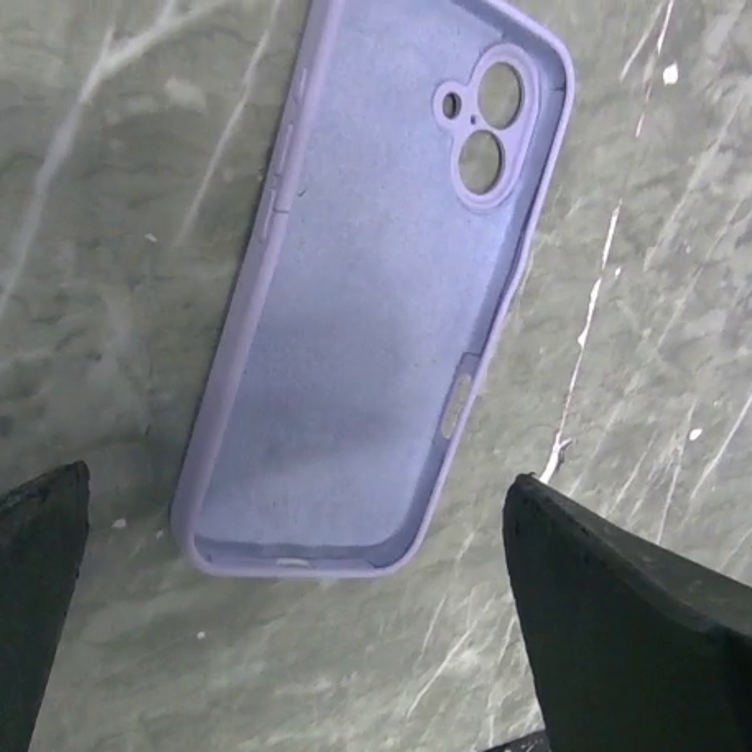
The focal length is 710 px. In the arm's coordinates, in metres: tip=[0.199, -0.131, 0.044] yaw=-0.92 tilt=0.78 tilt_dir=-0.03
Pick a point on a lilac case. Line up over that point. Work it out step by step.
Lilac case: at (385, 255)
Where the gripper would land: (229, 434)
Error right in the picture ~ 0.042 m
Error up in the picture ~ 0.042 m
Picture right, in the arm's axes = (cos(yaw), sin(yaw)) = (cos(-0.92), sin(-0.92)) = (0.606, -0.796)
Picture up, in the arm's axes = (-sin(yaw), cos(yaw)) = (0.796, 0.606)
Move = error right * picture right + error up * picture up = 0.042 * (0.606, -0.796) + 0.042 * (0.796, 0.606) = (0.059, -0.008) m
Goal = tip + move = (0.199, -0.131) + (0.059, -0.008) = (0.258, -0.139) m
Length of the move = sqrt(0.059**2 + (-0.008)**2) = 0.060 m
Lined up before the move (within 0.02 m)? 0.060 >= 0.02, so no
